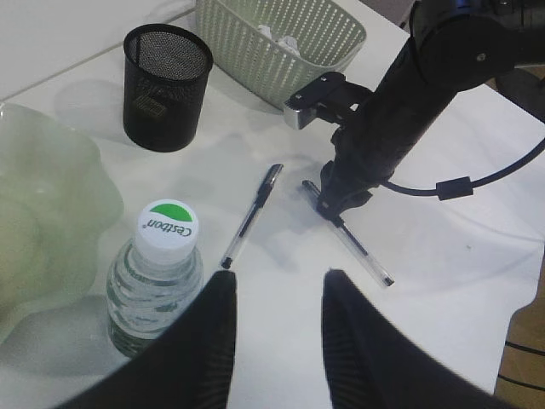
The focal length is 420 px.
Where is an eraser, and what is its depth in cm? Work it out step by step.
Location: (153, 103)
Opposite edges: (135, 99), (163, 115)
Span in the image = √((163 - 135)² + (115 - 99)²) = 32 px
Physical span ≈ 3.1 cm
Depth = focal length × physical span / span in the image = 420 × 3.1 / 32 = 40.7 cm
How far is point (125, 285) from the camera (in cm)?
24.0
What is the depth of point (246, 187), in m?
0.473
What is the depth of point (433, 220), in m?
0.537
